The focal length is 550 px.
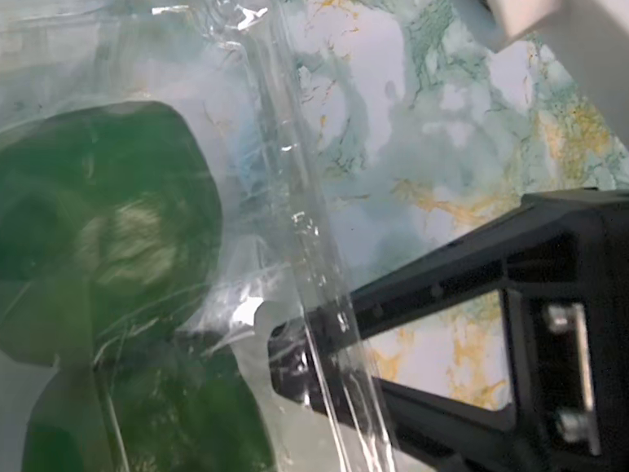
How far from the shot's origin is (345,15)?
28.8 centimetres

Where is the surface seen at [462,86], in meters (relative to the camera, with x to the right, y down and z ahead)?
(0.076, -0.078, 0.318)

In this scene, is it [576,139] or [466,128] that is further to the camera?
[576,139]

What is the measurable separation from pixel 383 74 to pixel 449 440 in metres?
0.19

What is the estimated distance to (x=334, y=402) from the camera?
0.15 meters

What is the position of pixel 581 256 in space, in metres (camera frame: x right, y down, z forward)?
(0.049, 0.003, 0.122)

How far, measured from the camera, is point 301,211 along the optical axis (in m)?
0.24

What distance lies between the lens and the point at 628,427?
0.401ft

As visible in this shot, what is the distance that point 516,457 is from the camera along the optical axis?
14.0 cm

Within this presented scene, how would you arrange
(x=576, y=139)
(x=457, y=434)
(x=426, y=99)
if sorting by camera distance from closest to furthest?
(x=457, y=434)
(x=426, y=99)
(x=576, y=139)

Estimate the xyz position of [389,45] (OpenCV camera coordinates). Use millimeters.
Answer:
(37, -95, 298)

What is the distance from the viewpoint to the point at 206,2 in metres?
0.24

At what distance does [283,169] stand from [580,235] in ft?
0.46

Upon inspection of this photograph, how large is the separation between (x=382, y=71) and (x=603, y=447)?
20.4 cm

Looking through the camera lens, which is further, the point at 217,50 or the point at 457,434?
the point at 217,50

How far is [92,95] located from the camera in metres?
0.20

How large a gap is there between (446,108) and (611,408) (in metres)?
0.21

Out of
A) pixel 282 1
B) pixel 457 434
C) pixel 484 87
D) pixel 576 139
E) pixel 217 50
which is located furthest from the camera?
pixel 576 139

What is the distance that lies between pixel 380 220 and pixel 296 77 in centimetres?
7.4

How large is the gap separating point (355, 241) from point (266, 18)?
0.11 m

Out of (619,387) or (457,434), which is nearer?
(619,387)

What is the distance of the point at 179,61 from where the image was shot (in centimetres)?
22.8

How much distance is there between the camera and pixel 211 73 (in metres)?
0.24
